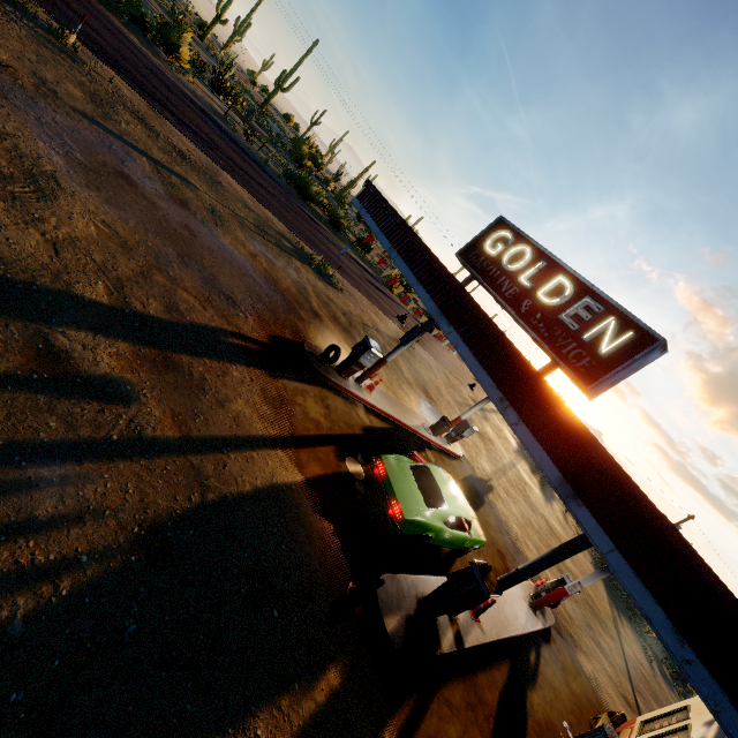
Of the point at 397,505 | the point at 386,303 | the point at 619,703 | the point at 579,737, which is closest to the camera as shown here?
the point at 397,505

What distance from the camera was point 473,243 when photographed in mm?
10211

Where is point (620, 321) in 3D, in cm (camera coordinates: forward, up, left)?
(705, 91, -482)

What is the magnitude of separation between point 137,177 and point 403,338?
8990mm

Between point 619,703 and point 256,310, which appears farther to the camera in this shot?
point 619,703

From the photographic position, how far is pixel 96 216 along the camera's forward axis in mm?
7688

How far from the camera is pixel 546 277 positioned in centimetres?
841

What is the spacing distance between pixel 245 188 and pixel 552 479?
1818 centimetres

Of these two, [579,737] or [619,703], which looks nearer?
[579,737]

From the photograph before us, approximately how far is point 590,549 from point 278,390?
117 feet

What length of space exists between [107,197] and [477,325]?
28.7 feet

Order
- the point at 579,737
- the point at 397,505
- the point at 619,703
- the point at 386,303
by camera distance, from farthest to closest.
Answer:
the point at 386,303 → the point at 619,703 → the point at 579,737 → the point at 397,505

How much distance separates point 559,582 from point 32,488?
15.0 m

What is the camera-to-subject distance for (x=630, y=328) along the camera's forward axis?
6.91 metres

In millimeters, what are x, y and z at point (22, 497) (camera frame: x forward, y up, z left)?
(3807, -1326, 3575)

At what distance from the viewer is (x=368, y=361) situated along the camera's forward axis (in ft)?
39.8

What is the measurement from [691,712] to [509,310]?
12.9 metres

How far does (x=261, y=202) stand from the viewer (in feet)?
59.9

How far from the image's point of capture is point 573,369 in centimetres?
720

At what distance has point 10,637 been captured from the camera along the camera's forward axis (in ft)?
10.4

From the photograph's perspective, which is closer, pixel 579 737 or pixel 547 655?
pixel 579 737

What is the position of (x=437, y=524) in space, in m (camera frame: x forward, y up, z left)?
(8.71, -3.66, -1.62)

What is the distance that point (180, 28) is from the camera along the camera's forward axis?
100 feet
